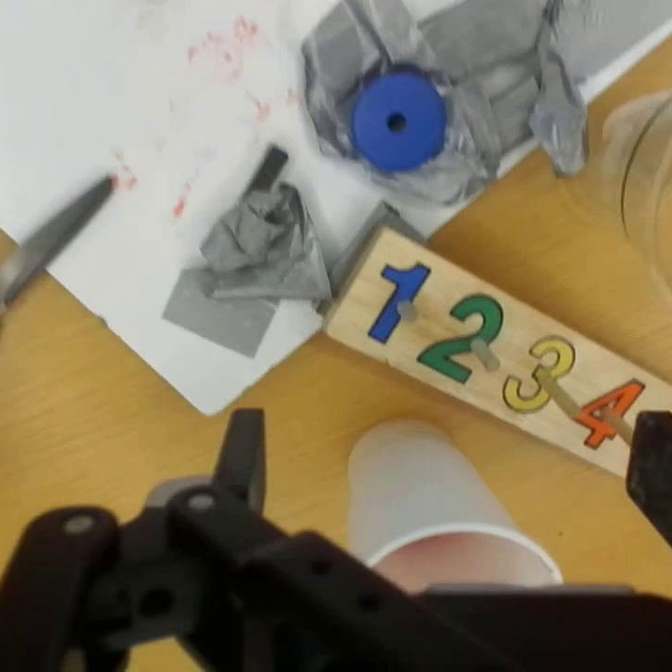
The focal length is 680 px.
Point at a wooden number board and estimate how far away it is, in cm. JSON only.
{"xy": [524, 356], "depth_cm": 32.0}
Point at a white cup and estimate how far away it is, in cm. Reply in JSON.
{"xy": [416, 485], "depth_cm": 28.2}
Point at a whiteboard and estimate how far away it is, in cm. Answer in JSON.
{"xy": [94, 102], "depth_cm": 27.9}
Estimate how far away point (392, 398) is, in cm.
34.8
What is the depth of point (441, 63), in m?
0.28
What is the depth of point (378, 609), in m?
0.08
